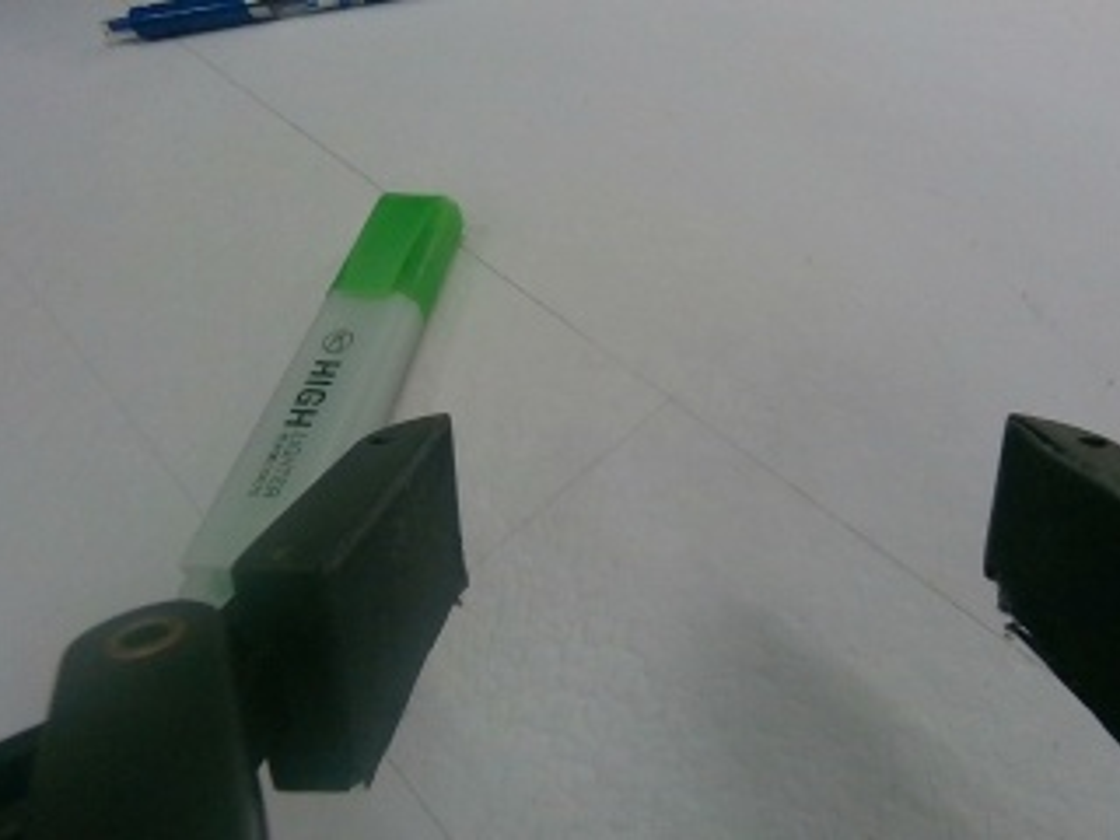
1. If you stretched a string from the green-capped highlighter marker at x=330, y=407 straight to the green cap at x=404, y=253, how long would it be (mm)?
about 50 millimeters
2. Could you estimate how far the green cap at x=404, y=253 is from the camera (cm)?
about 19.2 centimeters
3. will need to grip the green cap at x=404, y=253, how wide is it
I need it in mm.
about 23 millimeters
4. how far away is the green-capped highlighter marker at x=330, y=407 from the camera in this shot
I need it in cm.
about 16.2 centimeters
